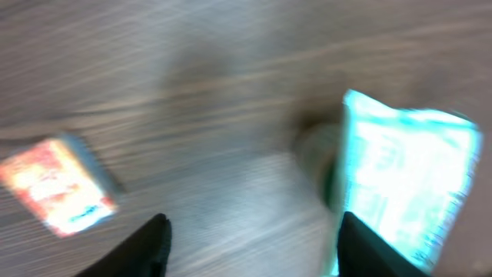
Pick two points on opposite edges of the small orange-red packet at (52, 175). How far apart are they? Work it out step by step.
True size ~ 7.8 cm
Opposite edges: (29, 148), (94, 225)
Apparent size = sqrt((94 - 29)**2 + (225 - 148)**2) = 101 px
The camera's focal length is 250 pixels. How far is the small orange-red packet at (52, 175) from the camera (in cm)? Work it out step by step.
Depth = focal length * true size / apparent size = 250 * 7.8 / 101 = 19.3 cm
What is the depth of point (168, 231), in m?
0.087
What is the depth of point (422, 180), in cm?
14.1
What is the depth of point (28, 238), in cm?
22.8
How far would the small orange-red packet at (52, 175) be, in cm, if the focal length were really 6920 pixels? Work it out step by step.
Depth = focal length * true size / apparent size = 6920 * 7.8 / 101 = 534.4 cm
